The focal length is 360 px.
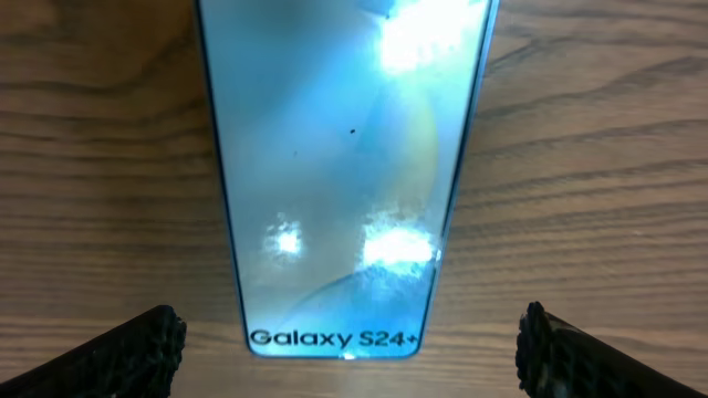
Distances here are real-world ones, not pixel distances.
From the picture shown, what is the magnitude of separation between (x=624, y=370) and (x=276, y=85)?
0.10m

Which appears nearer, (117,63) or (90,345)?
(90,345)

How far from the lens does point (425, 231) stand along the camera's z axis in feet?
0.40

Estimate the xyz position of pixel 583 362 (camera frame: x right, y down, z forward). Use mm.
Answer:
(46, 33, 72)

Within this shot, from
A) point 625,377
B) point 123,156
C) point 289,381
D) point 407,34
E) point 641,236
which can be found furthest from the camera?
point 289,381

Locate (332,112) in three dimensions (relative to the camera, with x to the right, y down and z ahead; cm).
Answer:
(-0.6, -2.4, 10.0)

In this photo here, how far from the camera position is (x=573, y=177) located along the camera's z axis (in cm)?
12.4

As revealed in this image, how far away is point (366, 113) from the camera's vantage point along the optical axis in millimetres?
101

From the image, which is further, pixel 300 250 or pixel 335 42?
pixel 300 250

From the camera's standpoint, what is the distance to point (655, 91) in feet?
0.36

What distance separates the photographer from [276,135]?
103 millimetres

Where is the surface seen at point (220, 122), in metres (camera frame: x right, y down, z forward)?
(-0.038, -0.022, 0.101)

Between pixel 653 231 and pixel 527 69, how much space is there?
0.09 metres

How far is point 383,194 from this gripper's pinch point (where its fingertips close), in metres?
0.04

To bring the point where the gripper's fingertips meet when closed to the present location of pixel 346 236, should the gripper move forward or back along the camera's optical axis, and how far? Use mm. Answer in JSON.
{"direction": "forward", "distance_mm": 27}

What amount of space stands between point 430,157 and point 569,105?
46 millimetres

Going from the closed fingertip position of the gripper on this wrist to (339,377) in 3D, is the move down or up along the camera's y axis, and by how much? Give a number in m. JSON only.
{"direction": "down", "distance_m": 0.054}

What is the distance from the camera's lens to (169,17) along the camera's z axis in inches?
3.72

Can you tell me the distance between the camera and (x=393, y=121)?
102 millimetres

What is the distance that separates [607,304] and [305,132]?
15.2 centimetres

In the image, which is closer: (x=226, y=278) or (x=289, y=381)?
(x=226, y=278)

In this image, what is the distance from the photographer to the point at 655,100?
0.11 m

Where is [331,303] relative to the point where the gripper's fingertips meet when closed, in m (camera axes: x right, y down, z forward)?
(-0.008, 0.006, 0.043)

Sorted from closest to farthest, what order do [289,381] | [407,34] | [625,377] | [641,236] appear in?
[625,377], [407,34], [641,236], [289,381]

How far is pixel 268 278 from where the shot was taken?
13.1 cm

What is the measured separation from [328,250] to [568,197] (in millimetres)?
88

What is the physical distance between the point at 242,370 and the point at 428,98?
150mm
